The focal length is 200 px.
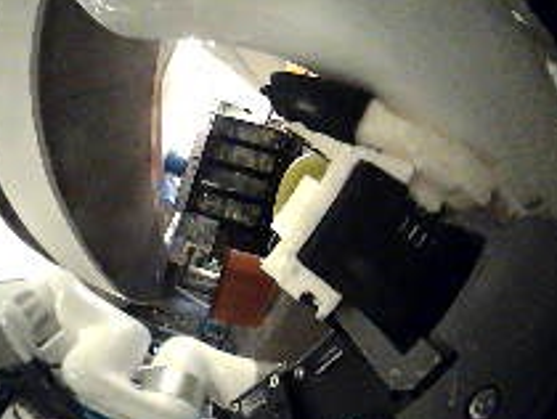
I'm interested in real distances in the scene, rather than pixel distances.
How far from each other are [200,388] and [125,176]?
8.673 feet

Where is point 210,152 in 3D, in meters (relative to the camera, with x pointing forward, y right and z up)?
(3.448, -1.189, 1.050)

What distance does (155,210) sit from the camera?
123.38 inches

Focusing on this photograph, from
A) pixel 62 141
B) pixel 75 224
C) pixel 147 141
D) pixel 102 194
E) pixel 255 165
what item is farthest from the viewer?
pixel 255 165

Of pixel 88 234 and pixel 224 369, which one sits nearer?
pixel 224 369

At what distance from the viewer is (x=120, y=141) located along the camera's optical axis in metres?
1.739

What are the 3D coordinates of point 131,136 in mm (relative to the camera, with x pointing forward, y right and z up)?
(1898, -1683, 899)

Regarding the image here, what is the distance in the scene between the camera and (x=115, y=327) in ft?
0.663

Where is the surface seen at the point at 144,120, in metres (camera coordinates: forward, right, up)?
(2.050, -1.617, 1.155)

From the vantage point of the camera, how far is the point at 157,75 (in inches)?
76.67

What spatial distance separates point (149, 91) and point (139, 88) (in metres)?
0.233

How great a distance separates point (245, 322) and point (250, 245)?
1307 mm

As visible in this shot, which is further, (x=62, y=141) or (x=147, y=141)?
(x=147, y=141)

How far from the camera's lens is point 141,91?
1.767 metres

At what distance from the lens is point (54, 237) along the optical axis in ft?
4.575

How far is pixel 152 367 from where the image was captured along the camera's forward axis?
205mm

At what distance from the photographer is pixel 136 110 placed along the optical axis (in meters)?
1.810

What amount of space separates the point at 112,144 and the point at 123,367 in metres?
2.294

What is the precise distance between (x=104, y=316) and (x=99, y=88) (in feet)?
6.506

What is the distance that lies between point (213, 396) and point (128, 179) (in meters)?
2.700

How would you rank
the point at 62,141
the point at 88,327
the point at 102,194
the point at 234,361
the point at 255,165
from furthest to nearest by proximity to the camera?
the point at 255,165, the point at 102,194, the point at 62,141, the point at 234,361, the point at 88,327

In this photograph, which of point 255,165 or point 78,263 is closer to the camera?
point 78,263

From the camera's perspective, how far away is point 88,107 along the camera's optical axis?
1107mm
